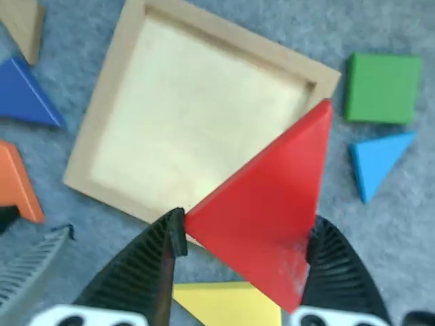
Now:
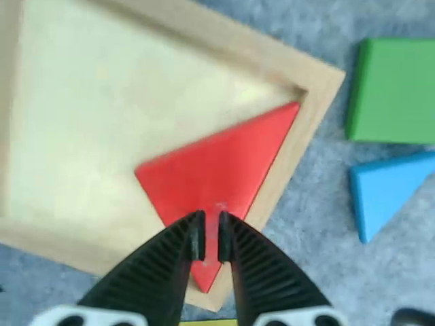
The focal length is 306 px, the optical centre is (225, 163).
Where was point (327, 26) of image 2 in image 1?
[327, 48]
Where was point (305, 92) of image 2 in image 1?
[314, 85]
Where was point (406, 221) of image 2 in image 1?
[398, 190]
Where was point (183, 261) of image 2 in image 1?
on the gripper
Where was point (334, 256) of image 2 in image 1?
[343, 220]
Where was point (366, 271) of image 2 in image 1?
[370, 234]
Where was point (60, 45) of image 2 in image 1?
[159, 56]
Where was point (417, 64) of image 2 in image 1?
[386, 68]
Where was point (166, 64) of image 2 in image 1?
[225, 69]
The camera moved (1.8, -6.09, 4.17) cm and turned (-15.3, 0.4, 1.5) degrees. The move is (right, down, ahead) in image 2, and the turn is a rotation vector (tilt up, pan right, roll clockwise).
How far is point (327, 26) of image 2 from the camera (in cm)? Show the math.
Match in image 1: (327, 48)
Lens distortion: small
Corrected for the turn = (327, 48) rotated by (15.3, -0.4, -1.5) degrees = (336, -61)
Shift in y = -61 − 26 = -87 px
Pixels from centre = -61 − 163 = -224 px
Depth = (focal length × move down − pixels from centre × move ahead) ÷ shift = (306 × (-6.09) − (-224) × 4.17) ÷ (-87) = (-1863.54 − (-934.08)) ÷ (-87) = -929.46 ÷ (-87) = 10.7 cm
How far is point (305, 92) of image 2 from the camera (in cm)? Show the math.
Match in image 1: (314, 85)
Lens distortion: small
Corrected for the turn = (314, 85) rotated by (15.3, -0.4, -1.5) degrees = (318, -13)
Shift in y = -13 − 92 = -105 px
Pixels from centre = -13 − 163 = -176 px
Depth = (focal length × move down − pixels from centre × move ahead) ÷ shift = (306 × (-6.09) − (-176) × 4.17) ÷ (-105) = (-1863.54 − (-733.92)) ÷ (-105) = -1129.62 ÷ (-105) = 10.8 cm
